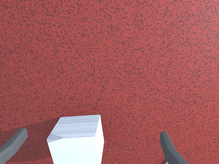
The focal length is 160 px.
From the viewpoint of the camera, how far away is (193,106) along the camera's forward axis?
209 mm

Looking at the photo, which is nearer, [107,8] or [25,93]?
[107,8]

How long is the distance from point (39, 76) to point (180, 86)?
0.176 meters

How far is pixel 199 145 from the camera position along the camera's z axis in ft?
0.755

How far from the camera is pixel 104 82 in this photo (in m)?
0.206

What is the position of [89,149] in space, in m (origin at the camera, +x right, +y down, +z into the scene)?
(-0.023, 0.076, 0.186)

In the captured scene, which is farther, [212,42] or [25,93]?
[25,93]

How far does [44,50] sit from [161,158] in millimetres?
222

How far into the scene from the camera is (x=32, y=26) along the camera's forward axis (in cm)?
18.8

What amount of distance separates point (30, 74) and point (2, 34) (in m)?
0.053

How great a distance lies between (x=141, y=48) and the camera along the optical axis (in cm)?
18.8

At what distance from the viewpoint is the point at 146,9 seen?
0.173m

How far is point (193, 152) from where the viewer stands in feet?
0.771

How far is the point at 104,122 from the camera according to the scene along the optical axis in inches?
8.92

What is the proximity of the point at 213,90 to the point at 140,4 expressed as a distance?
137 mm

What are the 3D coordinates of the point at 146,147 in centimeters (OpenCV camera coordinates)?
(5.4, 9.6, 23.7)
